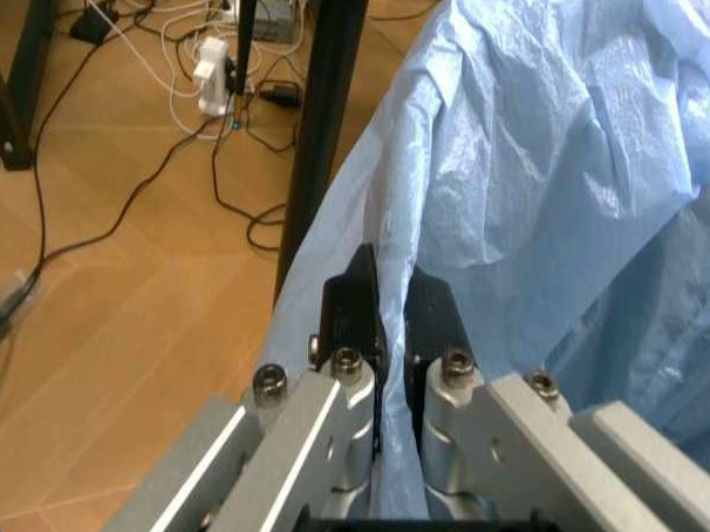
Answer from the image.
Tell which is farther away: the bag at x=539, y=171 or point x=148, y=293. Point x=148, y=293
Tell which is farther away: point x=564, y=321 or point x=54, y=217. Point x=54, y=217
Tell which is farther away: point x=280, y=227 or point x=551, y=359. Point x=280, y=227
